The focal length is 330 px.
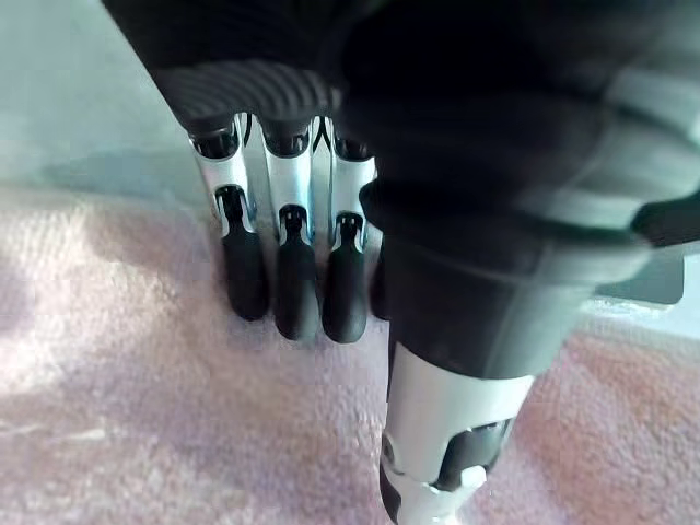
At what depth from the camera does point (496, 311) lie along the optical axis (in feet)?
0.179

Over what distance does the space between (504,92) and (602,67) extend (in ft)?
0.052

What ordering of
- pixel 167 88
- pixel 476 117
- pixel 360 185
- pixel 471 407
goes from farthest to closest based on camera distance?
pixel 360 185 > pixel 167 88 > pixel 471 407 > pixel 476 117

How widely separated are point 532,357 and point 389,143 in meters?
0.048

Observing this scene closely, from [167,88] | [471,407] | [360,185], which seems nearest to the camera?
[471,407]

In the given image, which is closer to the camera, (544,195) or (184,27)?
(544,195)

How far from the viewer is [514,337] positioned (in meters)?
0.058

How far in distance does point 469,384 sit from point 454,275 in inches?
1.00

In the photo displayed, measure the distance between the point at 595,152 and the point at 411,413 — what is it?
64 mm

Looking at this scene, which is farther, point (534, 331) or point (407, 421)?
point (407, 421)

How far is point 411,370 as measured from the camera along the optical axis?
0.252 feet

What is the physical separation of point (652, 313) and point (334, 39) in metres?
0.155

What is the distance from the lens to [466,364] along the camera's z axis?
2.49 inches

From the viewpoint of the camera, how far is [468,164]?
48 mm

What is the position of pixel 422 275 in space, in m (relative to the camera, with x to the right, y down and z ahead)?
(0.012, 0.001, 0.062)

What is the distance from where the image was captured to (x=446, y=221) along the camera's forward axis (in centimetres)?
5.2

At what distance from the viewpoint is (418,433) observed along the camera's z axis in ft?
0.262

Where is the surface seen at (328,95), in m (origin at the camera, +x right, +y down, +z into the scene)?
(-0.007, -0.044, 0.082)

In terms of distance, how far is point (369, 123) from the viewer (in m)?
0.066

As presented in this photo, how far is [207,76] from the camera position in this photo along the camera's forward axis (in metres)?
0.088

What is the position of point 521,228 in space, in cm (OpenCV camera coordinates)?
(2.4, -0.6, 4.9)
